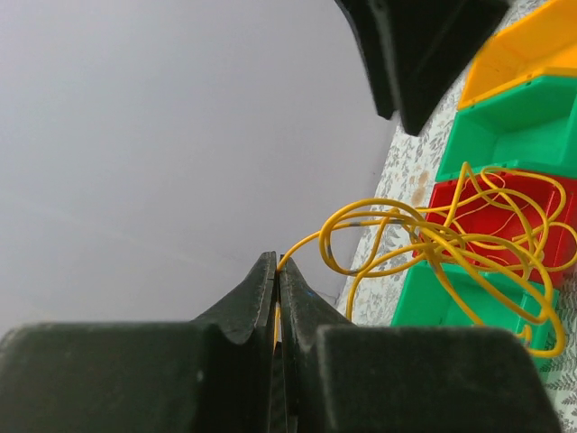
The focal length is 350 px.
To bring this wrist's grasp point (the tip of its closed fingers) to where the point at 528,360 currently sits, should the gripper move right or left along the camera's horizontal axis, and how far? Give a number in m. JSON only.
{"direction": "right", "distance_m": 0.024}

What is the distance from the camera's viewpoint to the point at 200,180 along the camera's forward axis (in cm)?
79.4

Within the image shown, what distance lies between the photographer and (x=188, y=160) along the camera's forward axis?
0.789m

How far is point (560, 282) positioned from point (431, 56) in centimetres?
31.2

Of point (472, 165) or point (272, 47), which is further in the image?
point (272, 47)

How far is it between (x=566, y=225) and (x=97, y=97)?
32.52 inches

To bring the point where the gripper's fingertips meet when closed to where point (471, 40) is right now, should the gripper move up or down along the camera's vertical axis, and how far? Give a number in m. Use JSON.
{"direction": "up", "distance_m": 0.116}

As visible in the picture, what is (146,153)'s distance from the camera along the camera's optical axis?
0.765 metres

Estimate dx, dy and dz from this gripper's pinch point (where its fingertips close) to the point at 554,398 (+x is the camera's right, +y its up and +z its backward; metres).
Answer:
(0.279, -0.163, -0.205)

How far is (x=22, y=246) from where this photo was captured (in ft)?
2.279

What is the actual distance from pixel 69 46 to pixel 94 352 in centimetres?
89.5

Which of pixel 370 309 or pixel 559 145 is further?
pixel 370 309

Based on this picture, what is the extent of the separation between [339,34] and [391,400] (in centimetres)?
100.6

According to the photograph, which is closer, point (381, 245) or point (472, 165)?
point (472, 165)

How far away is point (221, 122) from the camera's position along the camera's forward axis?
2.658 feet

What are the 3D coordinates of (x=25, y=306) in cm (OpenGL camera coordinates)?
(-50.6, -17.1, -69.1)

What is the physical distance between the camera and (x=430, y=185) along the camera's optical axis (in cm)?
67.7

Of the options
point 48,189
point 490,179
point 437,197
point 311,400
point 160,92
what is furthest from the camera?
point 160,92

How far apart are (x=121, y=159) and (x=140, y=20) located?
30.9cm

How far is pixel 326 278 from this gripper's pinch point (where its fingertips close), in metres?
0.729

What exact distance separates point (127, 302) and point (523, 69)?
0.843m

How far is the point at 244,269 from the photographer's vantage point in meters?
0.813

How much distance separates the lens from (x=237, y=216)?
81.4 cm

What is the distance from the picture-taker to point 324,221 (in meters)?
0.867

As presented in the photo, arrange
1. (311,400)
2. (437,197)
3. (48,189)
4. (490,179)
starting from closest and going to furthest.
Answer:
(311,400) < (490,179) < (437,197) < (48,189)

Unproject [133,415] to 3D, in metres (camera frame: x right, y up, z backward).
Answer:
(-0.012, -0.016, -0.029)

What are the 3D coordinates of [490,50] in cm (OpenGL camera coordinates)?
(32.7, 26.3, -54.5)
